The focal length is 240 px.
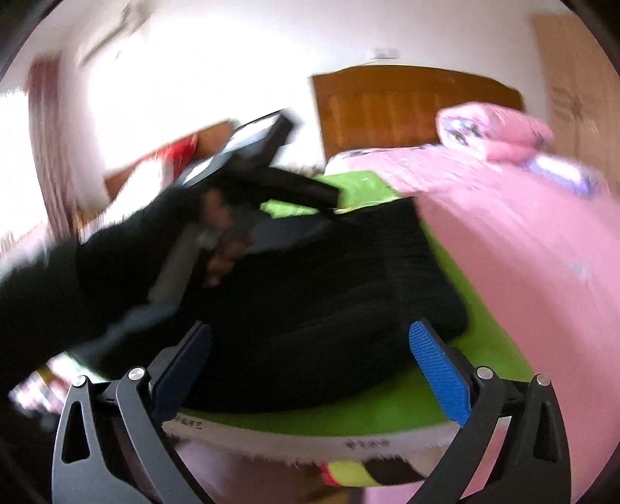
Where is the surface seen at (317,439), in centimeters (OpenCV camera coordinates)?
(0.4, 10.2, 10.8)

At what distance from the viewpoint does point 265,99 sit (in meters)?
1.419

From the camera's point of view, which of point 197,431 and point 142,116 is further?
point 142,116

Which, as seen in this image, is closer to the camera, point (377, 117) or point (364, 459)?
point (364, 459)

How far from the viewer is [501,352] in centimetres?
12.4

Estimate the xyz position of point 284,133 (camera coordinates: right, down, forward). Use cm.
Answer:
(-2.5, -11.9, 20.8)

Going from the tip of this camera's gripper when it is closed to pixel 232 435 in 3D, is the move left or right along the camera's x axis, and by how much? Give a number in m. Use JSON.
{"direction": "left", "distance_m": 0.049}

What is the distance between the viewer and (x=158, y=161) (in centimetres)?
131.6

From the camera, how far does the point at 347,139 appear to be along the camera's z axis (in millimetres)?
1409

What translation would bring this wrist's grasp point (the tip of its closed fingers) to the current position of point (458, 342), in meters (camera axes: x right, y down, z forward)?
(0.105, 0.024, 0.012)

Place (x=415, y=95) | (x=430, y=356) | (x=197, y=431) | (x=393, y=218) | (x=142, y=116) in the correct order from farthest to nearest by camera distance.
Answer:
(x=142, y=116) > (x=415, y=95) > (x=393, y=218) > (x=197, y=431) > (x=430, y=356)

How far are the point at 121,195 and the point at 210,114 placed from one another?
92.6 cm

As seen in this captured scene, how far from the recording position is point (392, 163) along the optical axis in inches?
39.81

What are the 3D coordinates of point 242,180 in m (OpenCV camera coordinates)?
(-0.052, -0.060, 0.175)

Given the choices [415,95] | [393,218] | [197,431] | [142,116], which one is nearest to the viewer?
[197,431]

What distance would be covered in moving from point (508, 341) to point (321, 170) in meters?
1.621

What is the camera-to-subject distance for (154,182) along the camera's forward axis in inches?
49.44

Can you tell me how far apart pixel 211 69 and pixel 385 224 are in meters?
1.904

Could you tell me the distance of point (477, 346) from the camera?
0.444ft

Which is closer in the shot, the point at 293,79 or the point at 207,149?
the point at 293,79

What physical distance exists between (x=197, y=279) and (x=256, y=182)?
0.300 ft

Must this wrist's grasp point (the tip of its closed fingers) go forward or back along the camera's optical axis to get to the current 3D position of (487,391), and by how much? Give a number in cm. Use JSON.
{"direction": "back", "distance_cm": 7.7}

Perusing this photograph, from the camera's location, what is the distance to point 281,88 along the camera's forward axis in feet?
4.516

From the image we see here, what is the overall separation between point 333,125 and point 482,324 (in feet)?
5.080

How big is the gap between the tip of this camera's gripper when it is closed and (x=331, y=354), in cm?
2.2

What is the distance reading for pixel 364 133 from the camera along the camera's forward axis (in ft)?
4.516

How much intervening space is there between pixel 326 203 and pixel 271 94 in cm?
162.1
